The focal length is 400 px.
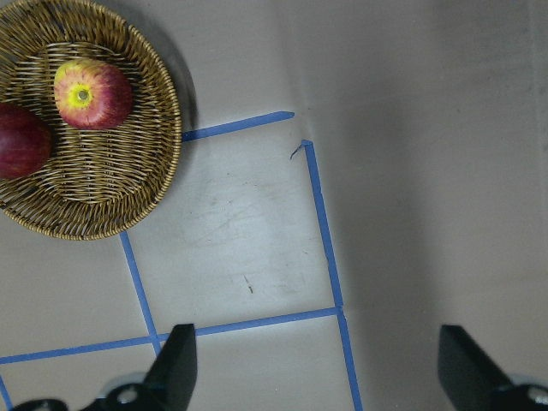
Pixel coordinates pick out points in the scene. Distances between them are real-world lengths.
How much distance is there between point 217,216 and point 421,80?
0.872 ft

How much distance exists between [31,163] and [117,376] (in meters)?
0.293

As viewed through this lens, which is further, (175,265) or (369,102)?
(175,265)

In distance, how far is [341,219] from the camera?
45.1 cm

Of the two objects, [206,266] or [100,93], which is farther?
[206,266]

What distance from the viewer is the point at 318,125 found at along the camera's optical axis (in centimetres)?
43.0

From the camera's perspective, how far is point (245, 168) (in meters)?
0.446

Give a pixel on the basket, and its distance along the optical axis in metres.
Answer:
(154, 171), 0.445 metres

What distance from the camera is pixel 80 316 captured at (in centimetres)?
50.4

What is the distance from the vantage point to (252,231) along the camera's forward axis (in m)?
0.462

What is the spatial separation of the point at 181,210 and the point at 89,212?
0.345ft

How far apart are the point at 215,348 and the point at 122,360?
126 millimetres

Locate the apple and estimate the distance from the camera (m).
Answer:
[92, 92], 0.374 m

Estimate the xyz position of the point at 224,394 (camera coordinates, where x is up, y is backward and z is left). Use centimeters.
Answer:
(-24.3, -51.4, 6.7)

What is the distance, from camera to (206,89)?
43.1 cm

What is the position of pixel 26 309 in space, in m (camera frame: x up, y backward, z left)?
(-0.132, -0.508, 0.320)

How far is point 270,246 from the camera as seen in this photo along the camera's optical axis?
46.4 cm

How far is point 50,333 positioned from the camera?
0.514 meters

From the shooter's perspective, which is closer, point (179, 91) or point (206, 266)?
point (179, 91)
